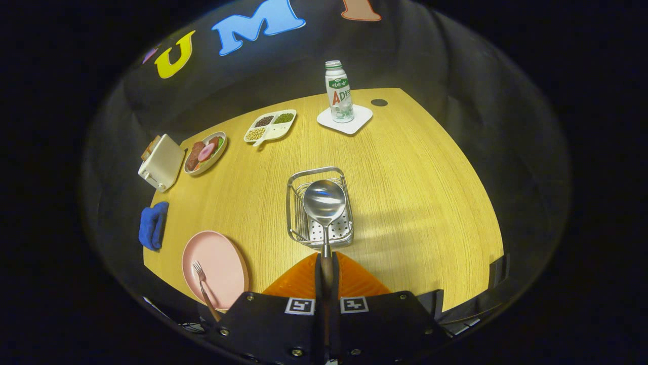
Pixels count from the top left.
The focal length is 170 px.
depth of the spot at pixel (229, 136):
21 inches.
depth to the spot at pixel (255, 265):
10 inches.
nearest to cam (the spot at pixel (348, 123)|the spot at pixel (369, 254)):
The spot at pixel (369, 254).
